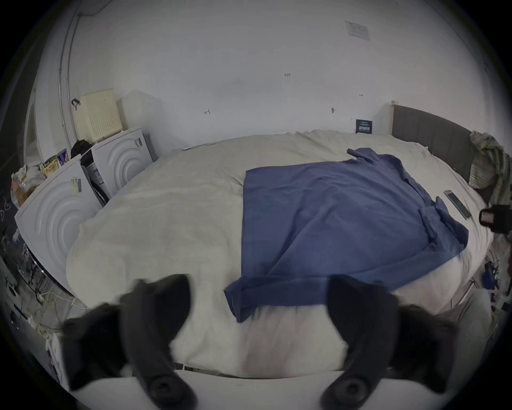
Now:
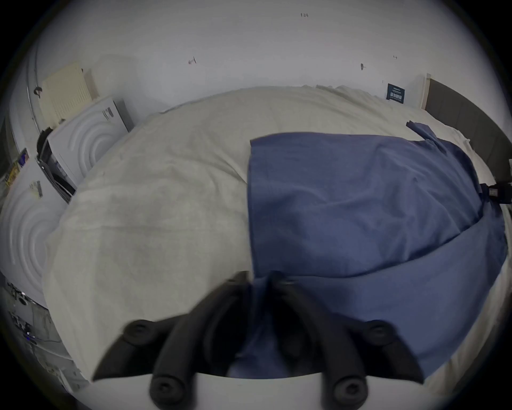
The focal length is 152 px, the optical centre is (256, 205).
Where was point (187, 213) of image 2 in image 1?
[221, 195]
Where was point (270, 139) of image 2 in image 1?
[255, 170]
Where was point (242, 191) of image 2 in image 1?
[242, 188]
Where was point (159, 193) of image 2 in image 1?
[205, 190]
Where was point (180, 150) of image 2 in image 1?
[212, 174]
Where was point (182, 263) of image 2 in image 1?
[220, 207]
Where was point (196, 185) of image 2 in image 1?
[223, 187]
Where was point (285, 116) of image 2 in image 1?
[266, 158]
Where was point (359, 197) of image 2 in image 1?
[288, 187]
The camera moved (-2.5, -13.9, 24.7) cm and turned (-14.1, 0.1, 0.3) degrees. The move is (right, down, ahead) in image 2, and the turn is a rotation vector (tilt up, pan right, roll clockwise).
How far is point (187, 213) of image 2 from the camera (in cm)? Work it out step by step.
In image 1: (221, 195)
Lens distortion: small
With the camera's turn undone = (221, 195) rotated by (14.1, -0.1, -0.3) degrees = (219, 156)
Parallax in y = 156 − 213 = -57 px
Pixels from centre = 156 − 205 = -49 px
Depth = (focal length × move down − pixels from centre × move ahead) ÷ parallax = (152 × (-13.9) − (-49) × 24.7) ÷ (-57) = (-2112.8 − (-1210.3)) ÷ (-57) = -902.5 ÷ (-57) = 15.8 cm
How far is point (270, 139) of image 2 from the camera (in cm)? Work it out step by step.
In image 1: (255, 170)
Lens distortion: small
With the camera's turn undone = (255, 170) rotated by (14.1, -0.1, -0.3) degrees = (254, 127)
Parallax in x = 254 − 270 = -16 px
Pixels from centre = 254 − 256 = -2 px
Depth = (focal length × move right − pixels from centre × move ahead) ÷ parallax = (152 × (-2.5) − (-2) × 24.7) ÷ (-16) = (-380 − (-49.4)) ÷ (-16) = -330.6 ÷ (-16) = 20.7 cm
